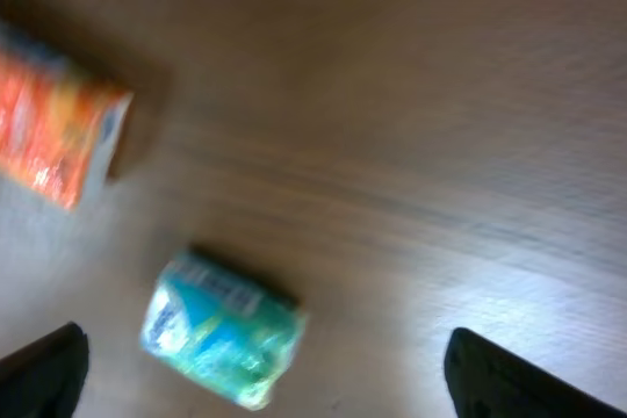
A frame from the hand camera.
Q1. Am I right that the teal pack @ (223, 330) is wider than 100mm? Return JSON.
A1. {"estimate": false}

Q2. I'm wondering how far the orange plastic-wrapped tissue pack @ (29, 115) is from the teal pack @ (223, 330). I need it in mm. Return JSON.
A2. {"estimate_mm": 126}

Q3. Can you tell how far the teal pack @ (223, 330) is from the camera (mm)? Return JSON.
A3. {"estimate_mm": 177}

